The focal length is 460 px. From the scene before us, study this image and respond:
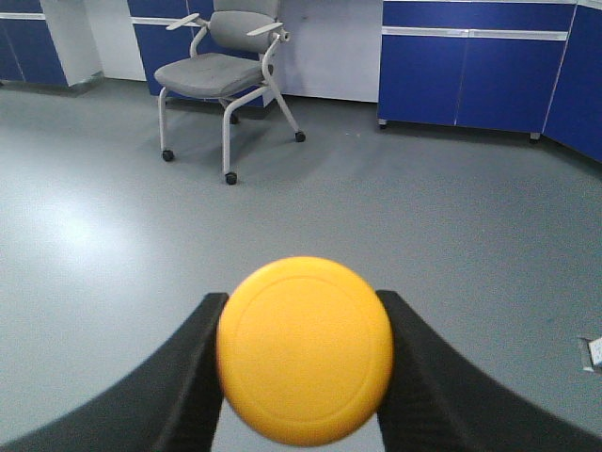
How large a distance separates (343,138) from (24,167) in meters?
1.648

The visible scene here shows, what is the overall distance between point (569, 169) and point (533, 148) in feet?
0.724

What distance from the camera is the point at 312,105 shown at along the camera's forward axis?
2887 mm

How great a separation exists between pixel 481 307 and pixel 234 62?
1.569 m

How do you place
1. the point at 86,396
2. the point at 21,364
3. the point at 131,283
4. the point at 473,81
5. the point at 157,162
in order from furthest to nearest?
the point at 157,162 > the point at 473,81 > the point at 131,283 > the point at 21,364 > the point at 86,396

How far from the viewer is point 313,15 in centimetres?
262.4

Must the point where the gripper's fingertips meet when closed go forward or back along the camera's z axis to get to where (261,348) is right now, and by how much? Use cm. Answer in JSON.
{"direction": "back", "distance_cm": 2.5}

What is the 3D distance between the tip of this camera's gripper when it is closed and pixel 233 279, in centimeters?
153.1

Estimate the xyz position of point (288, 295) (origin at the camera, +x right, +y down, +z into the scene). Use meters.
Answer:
(-0.003, 0.018, 0.100)

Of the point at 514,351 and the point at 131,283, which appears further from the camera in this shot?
the point at 131,283

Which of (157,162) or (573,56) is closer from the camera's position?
(573,56)

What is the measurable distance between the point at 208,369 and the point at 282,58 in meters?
2.885

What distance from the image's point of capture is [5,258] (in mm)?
1781

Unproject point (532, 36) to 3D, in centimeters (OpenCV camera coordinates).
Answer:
(99.9, -75.3, 201.7)

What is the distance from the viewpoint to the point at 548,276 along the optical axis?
5.135ft

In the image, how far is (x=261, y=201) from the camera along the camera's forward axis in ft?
6.625

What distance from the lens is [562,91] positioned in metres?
2.079

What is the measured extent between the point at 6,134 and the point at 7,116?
1.047 feet

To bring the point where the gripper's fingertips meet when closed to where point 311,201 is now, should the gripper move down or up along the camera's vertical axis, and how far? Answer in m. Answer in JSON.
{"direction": "up", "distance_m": 0.072}

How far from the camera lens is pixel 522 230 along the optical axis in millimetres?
1771

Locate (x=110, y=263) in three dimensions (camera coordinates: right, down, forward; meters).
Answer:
(-0.703, 0.194, 1.724)

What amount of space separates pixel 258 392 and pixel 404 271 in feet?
5.167

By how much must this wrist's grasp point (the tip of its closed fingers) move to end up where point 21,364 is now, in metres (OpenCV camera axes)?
(-0.818, 0.421, 1.247)

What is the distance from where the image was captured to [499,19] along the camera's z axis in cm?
202.3

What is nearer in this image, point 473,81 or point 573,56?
point 573,56

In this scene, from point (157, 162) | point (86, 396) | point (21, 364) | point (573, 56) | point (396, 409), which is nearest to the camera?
point (396, 409)

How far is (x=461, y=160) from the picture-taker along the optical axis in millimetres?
2231
